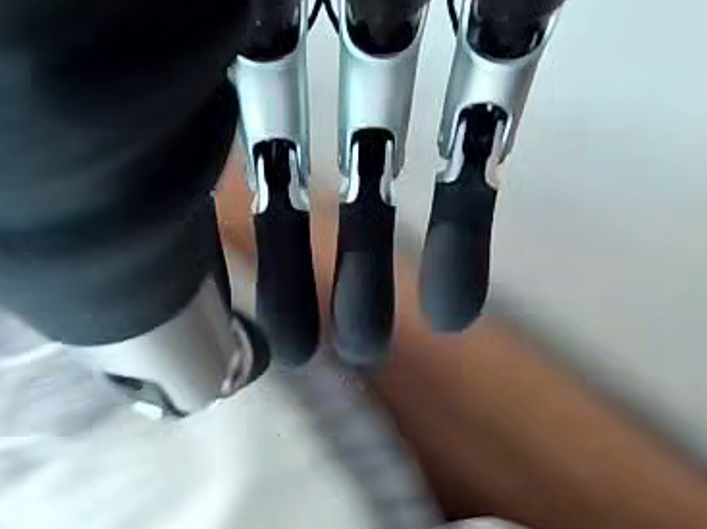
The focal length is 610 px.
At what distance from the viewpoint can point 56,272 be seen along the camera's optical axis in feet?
0.22

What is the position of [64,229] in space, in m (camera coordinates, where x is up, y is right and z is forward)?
(0.004, -0.031, 0.065)

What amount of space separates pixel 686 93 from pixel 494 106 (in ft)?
0.94

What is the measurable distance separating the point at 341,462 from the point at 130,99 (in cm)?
35.0

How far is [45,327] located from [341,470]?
31.8 cm

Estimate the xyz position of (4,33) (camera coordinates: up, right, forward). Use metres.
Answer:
(0.018, -0.028, 0.048)

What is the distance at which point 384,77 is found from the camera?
0.14 m

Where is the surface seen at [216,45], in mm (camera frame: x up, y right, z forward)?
(22, -14, 64)

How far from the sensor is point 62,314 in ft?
0.25

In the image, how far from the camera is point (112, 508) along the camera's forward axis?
350 mm

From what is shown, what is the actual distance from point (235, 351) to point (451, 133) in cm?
6.9

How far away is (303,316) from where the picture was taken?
170 mm

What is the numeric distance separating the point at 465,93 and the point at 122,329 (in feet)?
0.29

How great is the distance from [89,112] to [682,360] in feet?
1.60

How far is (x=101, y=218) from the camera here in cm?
6.5

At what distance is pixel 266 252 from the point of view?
0.530ft

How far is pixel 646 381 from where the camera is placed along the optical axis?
0.48 meters

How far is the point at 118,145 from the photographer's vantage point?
0.197 feet
